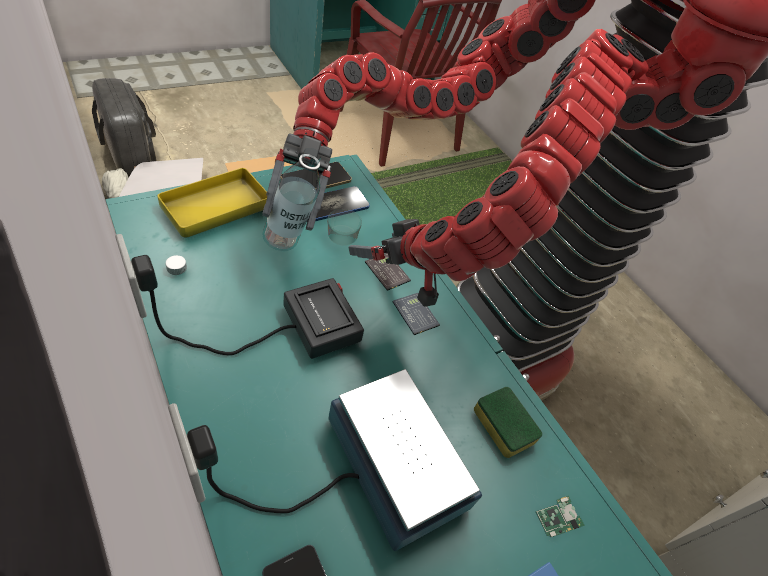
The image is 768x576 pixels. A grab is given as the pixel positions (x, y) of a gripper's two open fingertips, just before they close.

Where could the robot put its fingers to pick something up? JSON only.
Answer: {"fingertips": [[159, 270], [193, 264]]}

